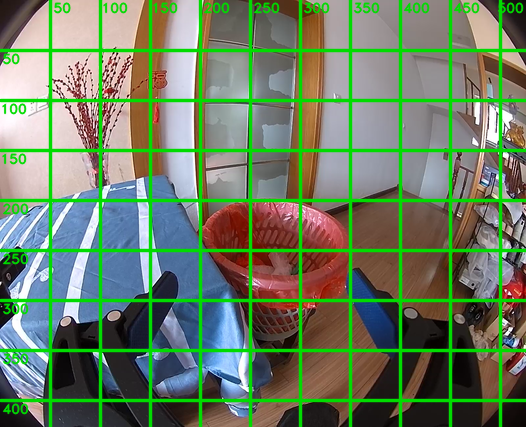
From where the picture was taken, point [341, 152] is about 72.2 in away.
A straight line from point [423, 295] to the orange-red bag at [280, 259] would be 55.7 in long.
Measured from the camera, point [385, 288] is 46.7 in away.
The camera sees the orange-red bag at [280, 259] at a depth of 18.9 in.
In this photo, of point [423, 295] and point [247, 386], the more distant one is point [423, 295].
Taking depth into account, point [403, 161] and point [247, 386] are 152.1 in apart.
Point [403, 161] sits 114.3 in from the camera.
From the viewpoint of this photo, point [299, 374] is 27.3 in away.
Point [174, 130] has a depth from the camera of 37.8 in.
